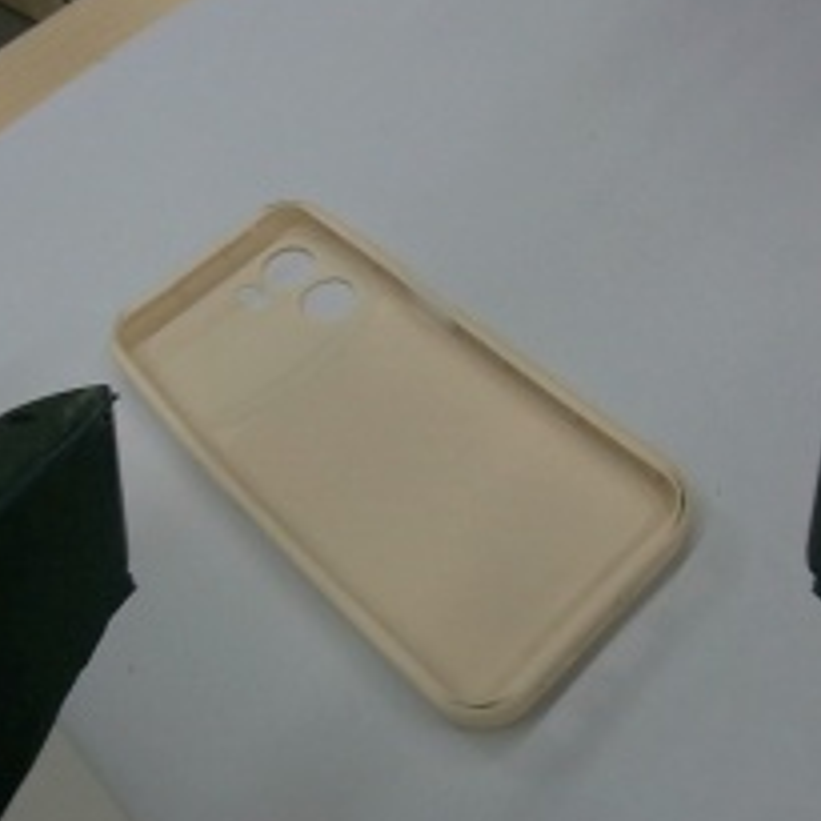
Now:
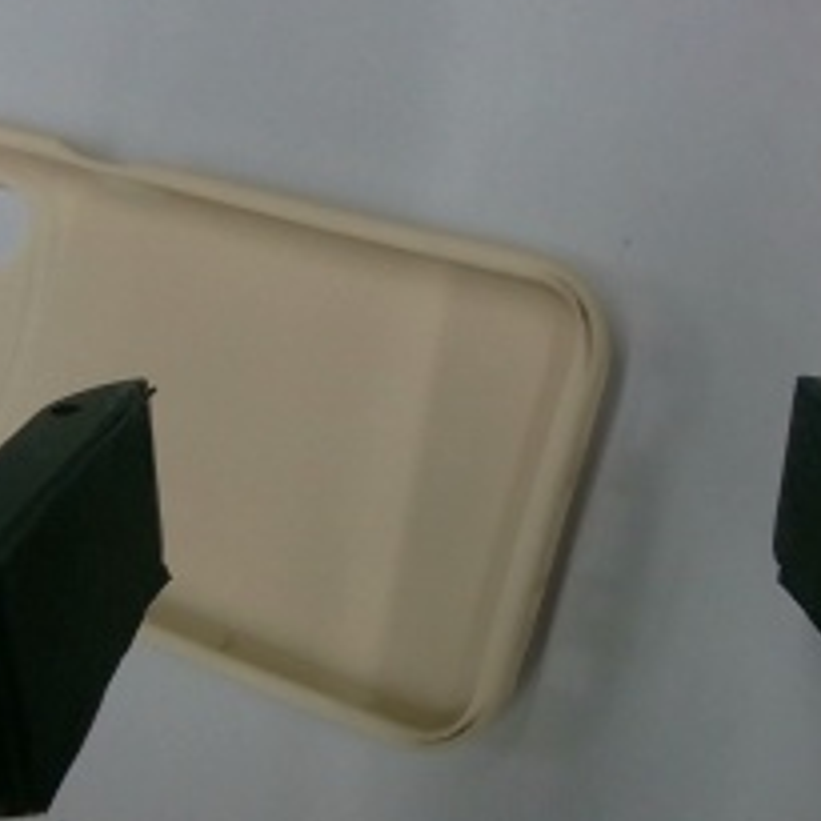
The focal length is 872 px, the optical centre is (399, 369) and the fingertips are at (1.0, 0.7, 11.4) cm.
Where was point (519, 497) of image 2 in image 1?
[585, 595]
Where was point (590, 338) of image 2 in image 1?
[678, 521]
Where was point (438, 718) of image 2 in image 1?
[463, 701]
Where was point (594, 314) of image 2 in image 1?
[688, 509]
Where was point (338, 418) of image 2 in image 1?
[485, 499]
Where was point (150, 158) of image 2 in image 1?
[456, 306]
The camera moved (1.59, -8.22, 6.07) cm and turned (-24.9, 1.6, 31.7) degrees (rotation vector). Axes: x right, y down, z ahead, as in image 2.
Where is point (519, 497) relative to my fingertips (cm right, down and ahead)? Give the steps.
Same point in image 1: (585, 595)
Lens distortion: small
With the camera's turn undone = (585, 595) rotated by (24.9, -1.6, -31.7) degrees = (549, 102)
Disparity in y = 102 − 497 = -395 px
Pixels from centre = 102 − 369 = -267 px
Depth = (focal length × move down − pixels from centre × move ahead) / disparity = (872 × (-8.22) − (-267) × 6.07) / (-395) = (-7167.84 − (-1620.69)) / (-395) = -5547.15 / (-395) = 14.0 cm
Right of the camera = (x − centre x) × depth / focal length = (519 − 399) × 14.0 / 872 = 1.9 cm
Down from the camera = (y − centre y) × depth / focal length = (497 − 369) × 14.0 / 872 = 2.1 cm
Offset = (right, down, depth) − fingertips = (1.9, 2.1, 14.0) − (1.0, 0.7, 11.4) = (0.9, 1.4, 2.6) cm
Between the fingers? no
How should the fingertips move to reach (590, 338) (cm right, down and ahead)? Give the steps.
Same point in image 1: (678, 521)
Lens distortion: small
With the camera's turn undone = (678, 521) rotated by (24.9, -1.6, -31.7) degrees = (600, -20)
Disparity in y = -20 − 338 = -358 px
Pixels from centre = -20 − 369 = -389 px
Depth = (focal length × move down − pixels from centre × move ahead) / disparity = (872 × (-8.22) − (-389) × 6.07) / (-358) = (-7167.84 − (-2361.23)) / (-358) = -4806.61 / (-358) = 13.4 cm
Right of the camera = (x − centre x) × depth / focal length = (590 − 399) × 13.4 / 872 = 2.9 cm
Down from the camera = (y − centre y) × depth / focal length = (338 − 369) × 13.4 / 872 = -0.5 cm
Offset = (right, down, depth) − fingertips = (2.9, -0.5, 13.4) − (1.0, 0.7, 11.4) = (1.9, -1.2, 2.0) cm
Between the fingers? no
